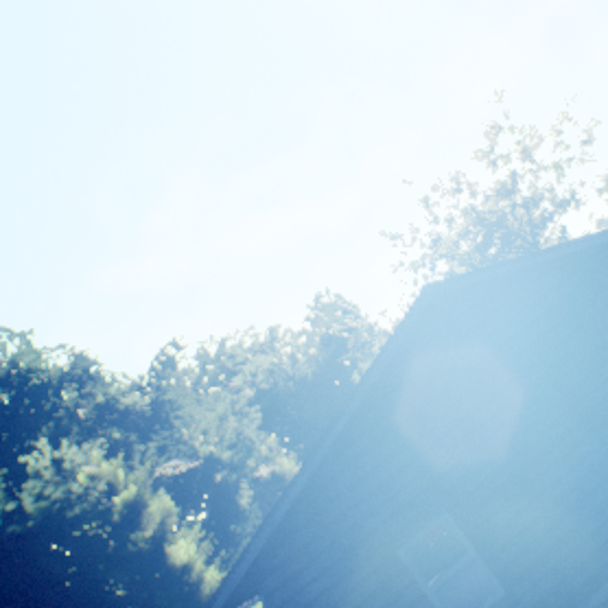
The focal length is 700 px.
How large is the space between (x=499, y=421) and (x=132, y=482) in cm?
3012

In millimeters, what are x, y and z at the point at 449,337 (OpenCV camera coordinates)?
(2700, 609, 12437)

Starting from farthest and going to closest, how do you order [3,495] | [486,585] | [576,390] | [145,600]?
[3,495] > [145,600] > [486,585] > [576,390]

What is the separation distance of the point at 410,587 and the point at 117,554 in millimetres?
28331

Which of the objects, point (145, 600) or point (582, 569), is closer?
point (582, 569)

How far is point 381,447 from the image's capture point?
1215cm

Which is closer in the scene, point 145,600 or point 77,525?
point 145,600

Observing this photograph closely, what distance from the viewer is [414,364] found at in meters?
12.4

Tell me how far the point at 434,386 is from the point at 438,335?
2.98 feet

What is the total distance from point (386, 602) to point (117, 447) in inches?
1727

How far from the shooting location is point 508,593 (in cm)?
1123

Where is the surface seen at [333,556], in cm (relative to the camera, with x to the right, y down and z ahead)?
(61, 409, 1184)

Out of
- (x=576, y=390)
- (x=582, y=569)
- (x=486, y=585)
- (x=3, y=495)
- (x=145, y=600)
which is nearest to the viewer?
(x=582, y=569)

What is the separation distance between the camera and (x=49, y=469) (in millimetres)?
46916

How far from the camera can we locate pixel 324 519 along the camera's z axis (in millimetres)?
12010

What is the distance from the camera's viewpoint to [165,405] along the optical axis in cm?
5780

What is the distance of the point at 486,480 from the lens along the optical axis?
1172 centimetres

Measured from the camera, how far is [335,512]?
12007 mm

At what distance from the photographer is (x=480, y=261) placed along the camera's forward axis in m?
59.5

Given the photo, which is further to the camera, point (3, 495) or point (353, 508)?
point (3, 495)

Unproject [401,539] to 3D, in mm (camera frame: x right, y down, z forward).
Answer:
(1707, 3853, 11726)

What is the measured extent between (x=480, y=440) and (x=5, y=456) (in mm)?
45967

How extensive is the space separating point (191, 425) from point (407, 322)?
40.6 meters
